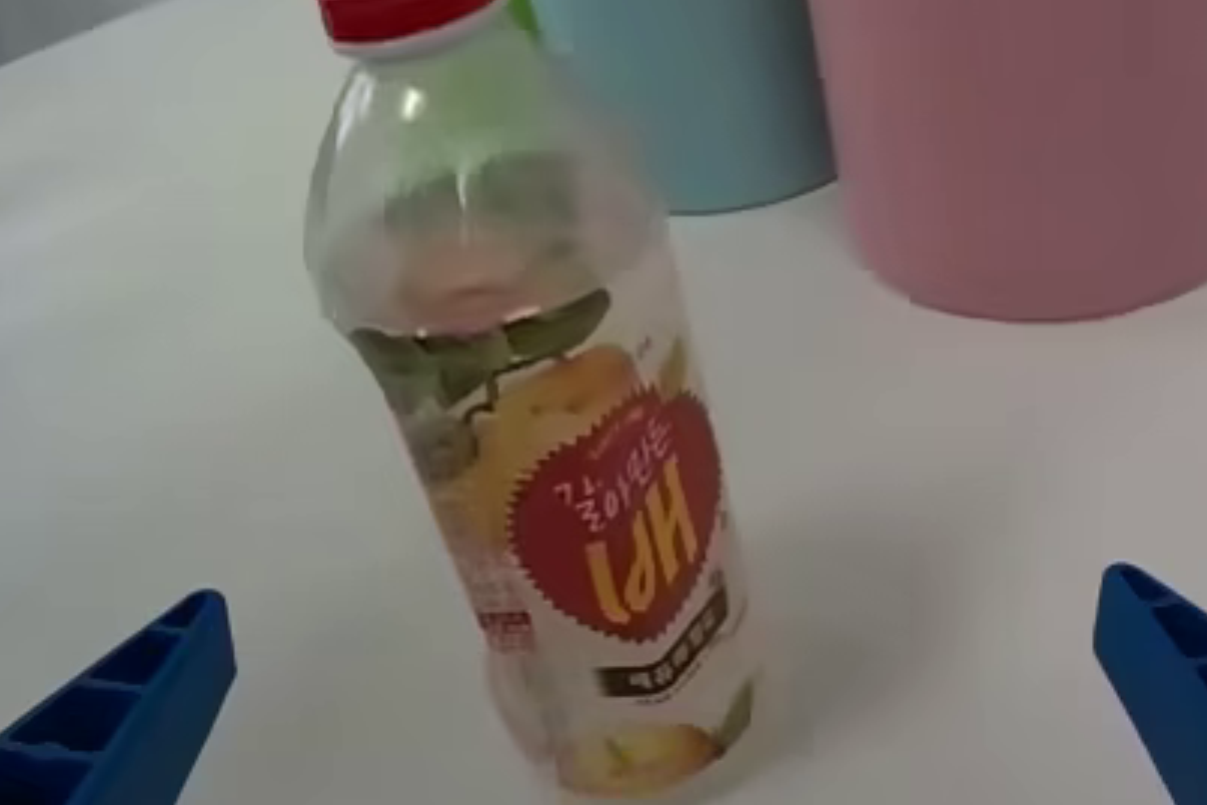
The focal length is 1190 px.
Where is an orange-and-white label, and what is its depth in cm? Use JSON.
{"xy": [535, 391], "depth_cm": 21.1}
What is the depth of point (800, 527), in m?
0.347
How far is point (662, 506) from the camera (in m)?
0.239
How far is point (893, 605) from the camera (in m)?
0.315
